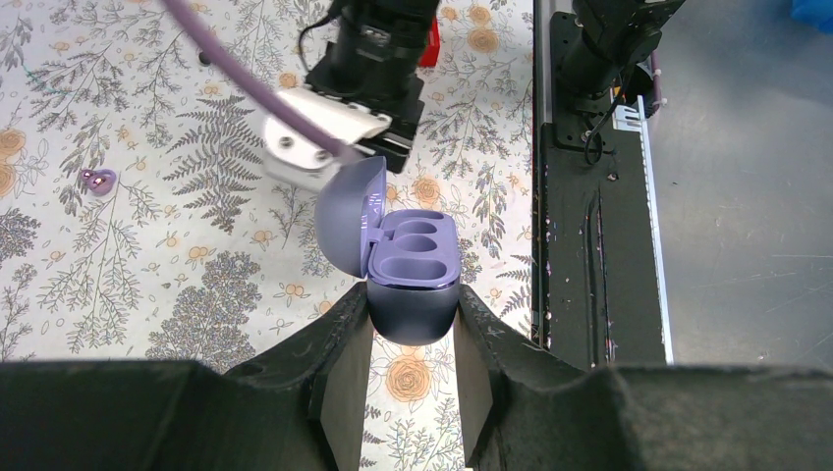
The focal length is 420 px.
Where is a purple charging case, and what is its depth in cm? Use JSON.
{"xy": [394, 247], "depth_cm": 12.7}
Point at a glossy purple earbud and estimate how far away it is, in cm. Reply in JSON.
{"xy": [99, 179], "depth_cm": 39.0}
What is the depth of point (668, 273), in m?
0.442
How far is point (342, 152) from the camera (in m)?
0.212
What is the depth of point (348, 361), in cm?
9.9
